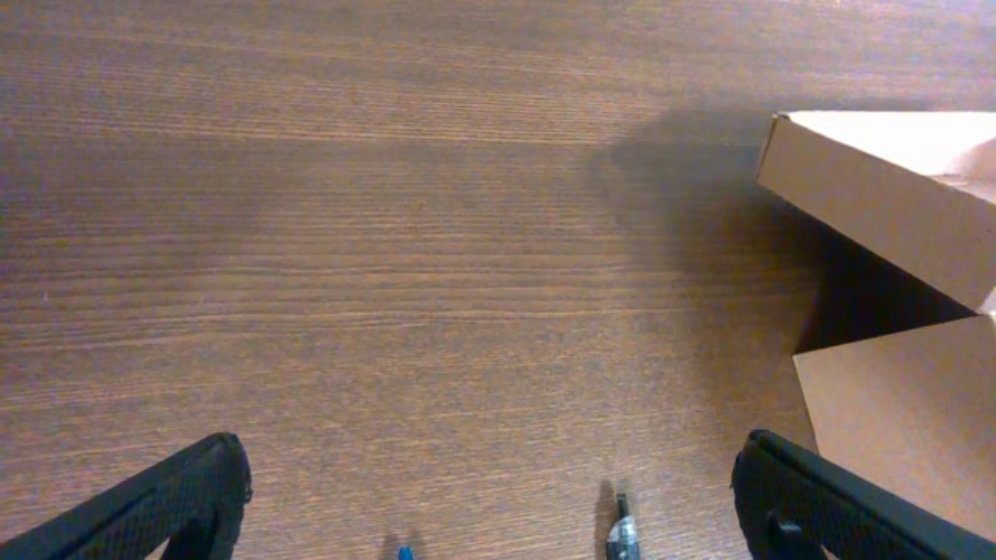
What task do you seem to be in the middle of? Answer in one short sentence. I may be about to pick up the pen-like items on the table, perhaps to put them in the cardboard container, but nothing is in my grip yet.
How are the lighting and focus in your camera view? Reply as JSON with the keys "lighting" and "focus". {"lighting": "adequate, with soft shadows", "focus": "slightly soft"}
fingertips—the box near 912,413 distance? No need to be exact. 226 mm.
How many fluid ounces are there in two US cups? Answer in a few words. 16 fluid ounces
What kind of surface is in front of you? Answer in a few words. A brown wood-grain surface
